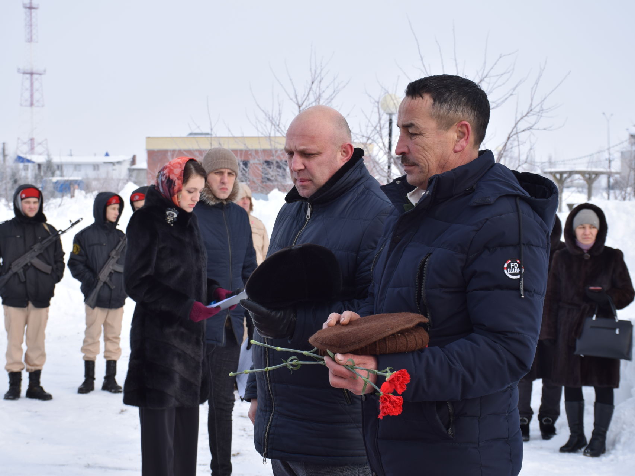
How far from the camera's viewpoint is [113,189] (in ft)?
172

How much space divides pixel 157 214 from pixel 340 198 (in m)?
1.56

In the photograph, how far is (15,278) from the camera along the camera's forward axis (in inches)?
299

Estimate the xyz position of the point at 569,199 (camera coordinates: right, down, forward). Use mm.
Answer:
(13233, -2029, 34072)

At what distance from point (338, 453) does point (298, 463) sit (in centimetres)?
20

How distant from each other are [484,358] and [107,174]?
55.1 metres

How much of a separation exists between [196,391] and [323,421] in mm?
1592

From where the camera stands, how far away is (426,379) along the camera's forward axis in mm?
1779

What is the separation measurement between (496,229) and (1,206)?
17.6 meters

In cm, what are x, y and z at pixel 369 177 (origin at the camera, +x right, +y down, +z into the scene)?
(25, -29, 311)

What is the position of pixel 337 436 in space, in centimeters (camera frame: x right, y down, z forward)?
(8, 85, 275)

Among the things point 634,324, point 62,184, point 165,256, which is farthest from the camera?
point 62,184

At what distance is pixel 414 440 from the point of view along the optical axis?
1940 millimetres

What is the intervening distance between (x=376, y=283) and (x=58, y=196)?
46146 mm

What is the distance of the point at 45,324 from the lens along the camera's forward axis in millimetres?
7883

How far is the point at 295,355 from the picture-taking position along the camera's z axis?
8.83ft

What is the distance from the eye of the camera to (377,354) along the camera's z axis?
1.81m

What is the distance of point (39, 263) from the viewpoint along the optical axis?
25.5 feet

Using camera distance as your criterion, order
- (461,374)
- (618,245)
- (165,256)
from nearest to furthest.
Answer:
(461,374)
(165,256)
(618,245)

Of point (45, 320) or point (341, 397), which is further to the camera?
point (45, 320)

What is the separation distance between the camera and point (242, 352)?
169 inches

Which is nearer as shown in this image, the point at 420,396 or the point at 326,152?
the point at 420,396

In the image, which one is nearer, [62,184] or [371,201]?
[371,201]
